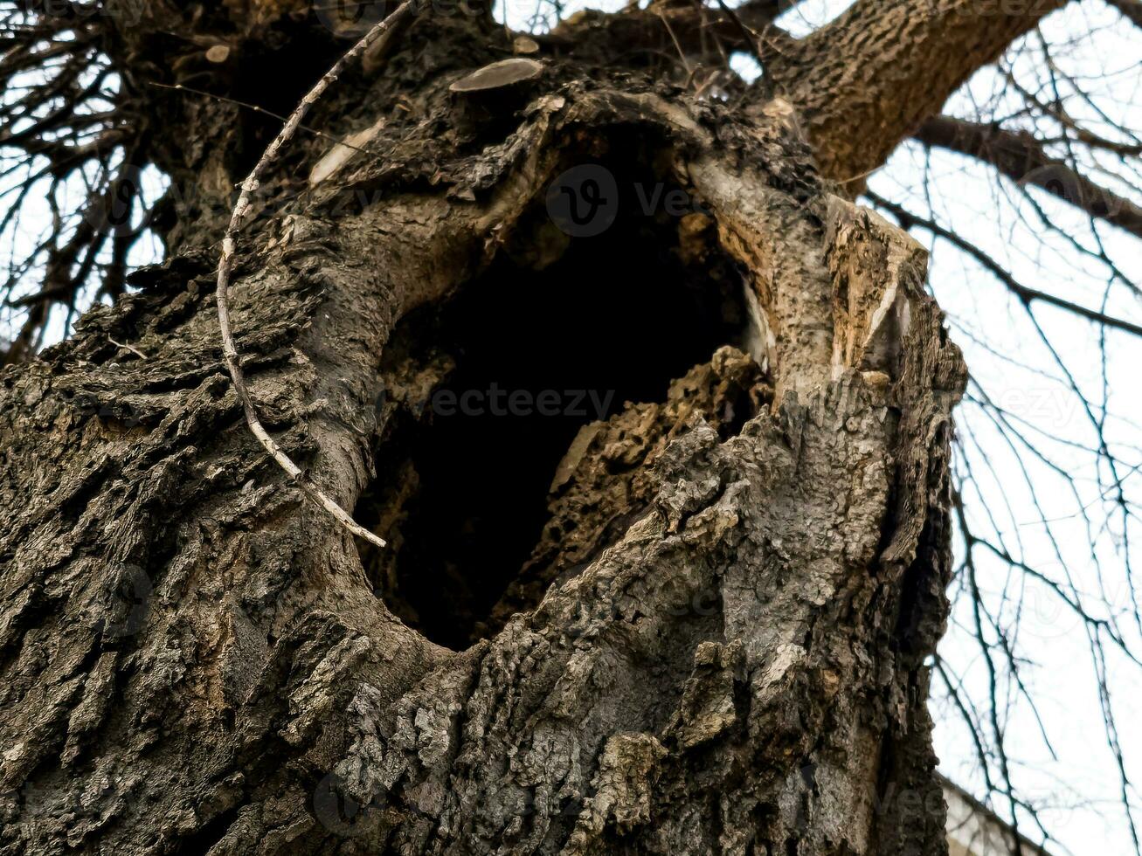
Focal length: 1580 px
Q: Tell me how far into the scene the hollow opening in trunk located at (x=530, y=396) sits, measured from the camera. Use m. Number only.
A: 1.22
